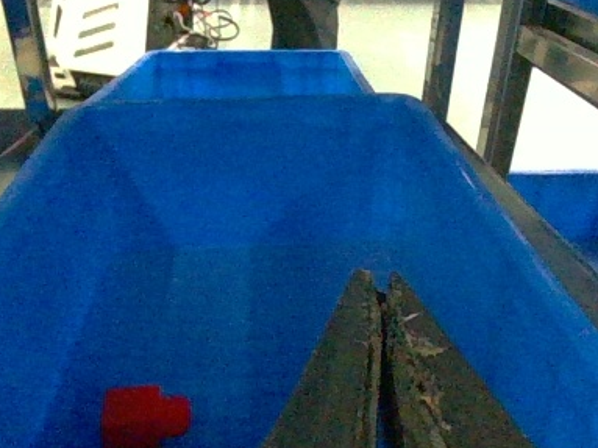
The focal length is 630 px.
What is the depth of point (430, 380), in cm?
7.5
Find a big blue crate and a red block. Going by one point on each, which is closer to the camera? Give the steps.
Big blue crate: pixel (550, 394), depth ≈ 30.2 cm
Red block: pixel (145, 417), depth ≈ 40.9 cm
Comparison: 30.2 < 40.9
Closer: big blue crate
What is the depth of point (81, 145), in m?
0.552
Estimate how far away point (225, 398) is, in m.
0.474
